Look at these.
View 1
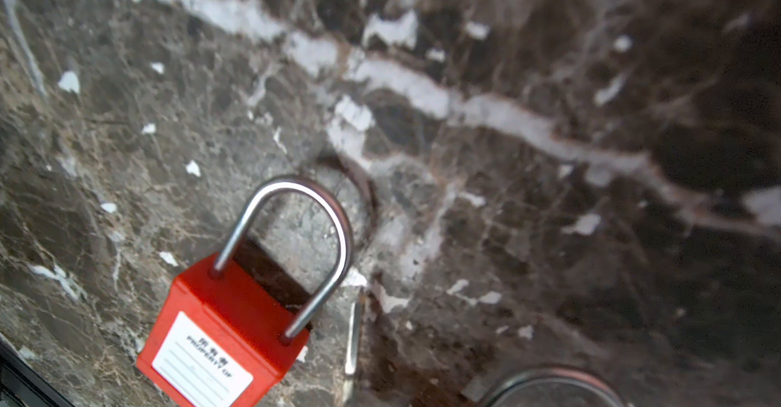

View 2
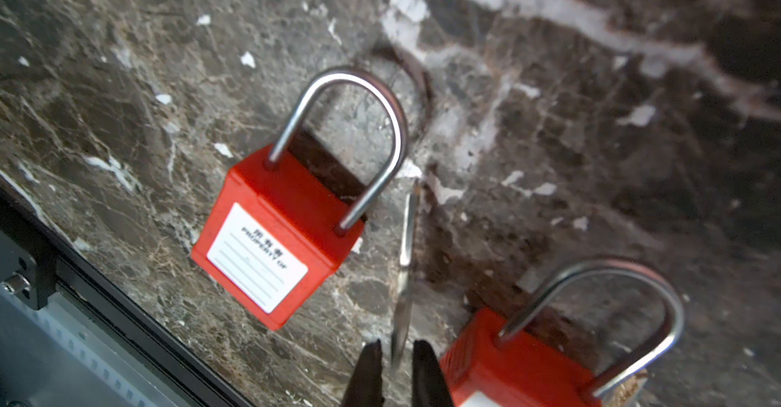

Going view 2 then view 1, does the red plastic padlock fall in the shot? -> yes
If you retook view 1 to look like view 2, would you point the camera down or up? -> down
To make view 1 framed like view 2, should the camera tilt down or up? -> down
